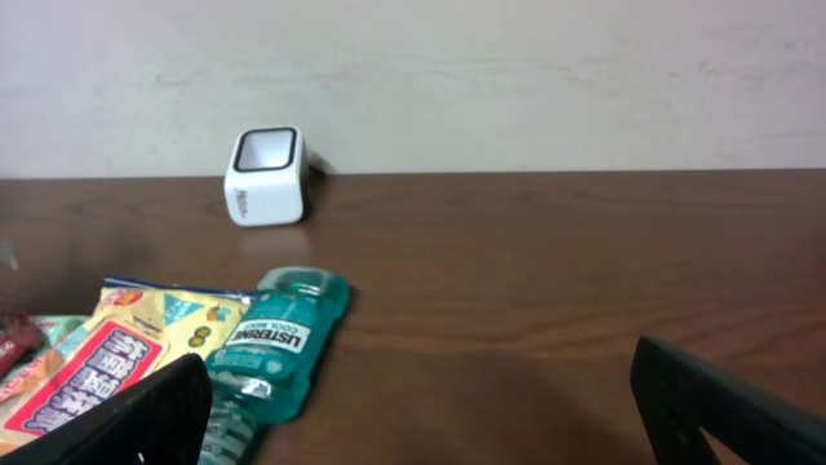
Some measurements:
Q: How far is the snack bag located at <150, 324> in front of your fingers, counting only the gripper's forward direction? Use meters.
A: 0.179 m or so.
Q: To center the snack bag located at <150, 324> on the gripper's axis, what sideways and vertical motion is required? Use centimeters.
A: It's 19.4 cm left and 12.1 cm down.
